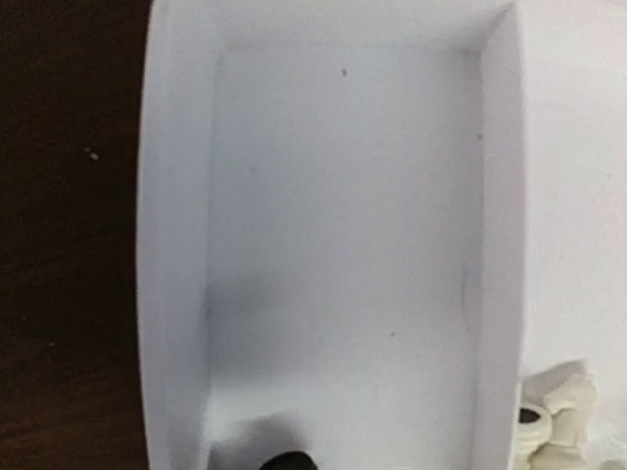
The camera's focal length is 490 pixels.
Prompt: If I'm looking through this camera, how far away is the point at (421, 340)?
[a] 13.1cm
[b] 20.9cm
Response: a

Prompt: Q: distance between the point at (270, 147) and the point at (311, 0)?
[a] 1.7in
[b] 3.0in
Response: a

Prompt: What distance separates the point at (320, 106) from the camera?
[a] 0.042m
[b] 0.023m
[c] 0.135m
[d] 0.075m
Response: c

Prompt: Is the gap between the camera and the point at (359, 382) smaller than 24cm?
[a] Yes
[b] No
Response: a

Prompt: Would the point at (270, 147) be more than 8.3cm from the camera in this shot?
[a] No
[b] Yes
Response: b

